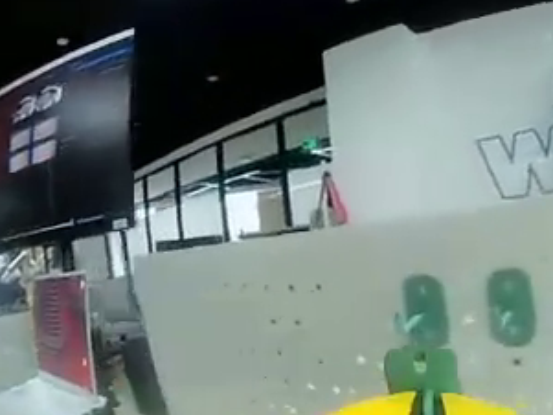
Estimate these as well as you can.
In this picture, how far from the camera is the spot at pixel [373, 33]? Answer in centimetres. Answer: 286.2 centimetres.
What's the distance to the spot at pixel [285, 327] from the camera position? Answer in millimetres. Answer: 289 millimetres.
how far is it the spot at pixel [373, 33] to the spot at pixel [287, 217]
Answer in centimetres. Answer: 228.3 centimetres.
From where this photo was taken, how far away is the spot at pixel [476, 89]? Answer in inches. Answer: 95.4 inches.
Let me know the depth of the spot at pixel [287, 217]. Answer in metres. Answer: 4.467 metres.
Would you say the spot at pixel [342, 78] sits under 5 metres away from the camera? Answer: Yes.
